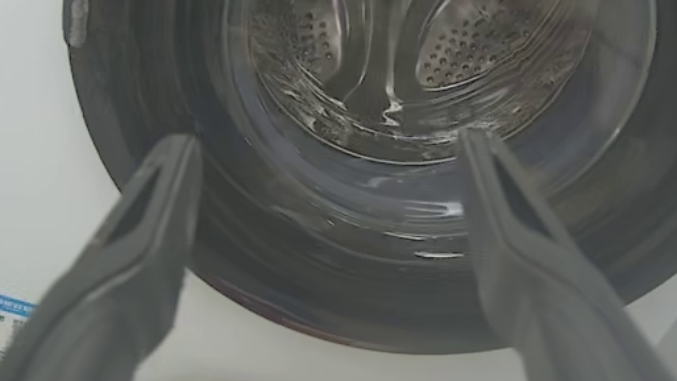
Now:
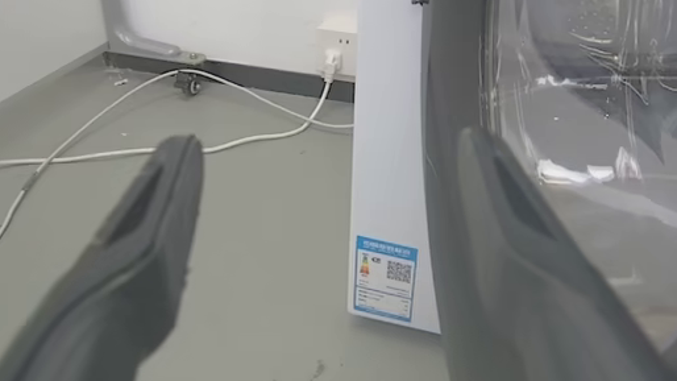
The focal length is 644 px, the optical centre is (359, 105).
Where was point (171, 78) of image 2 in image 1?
out of view
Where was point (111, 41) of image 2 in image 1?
out of view
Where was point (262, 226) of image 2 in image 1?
out of view
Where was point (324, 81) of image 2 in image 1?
hidden
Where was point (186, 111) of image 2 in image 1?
out of view
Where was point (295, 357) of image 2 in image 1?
out of view
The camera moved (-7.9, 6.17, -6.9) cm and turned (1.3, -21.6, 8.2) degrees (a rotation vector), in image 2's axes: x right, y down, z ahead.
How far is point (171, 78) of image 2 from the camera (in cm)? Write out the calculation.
Same point in image 1: out of view, so can't triangulate
Depth by eye ≈ 138.8 cm
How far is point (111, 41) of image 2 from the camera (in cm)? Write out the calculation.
Same point in image 1: out of view, so can't triangulate
Depth by eye ≈ 137.2 cm
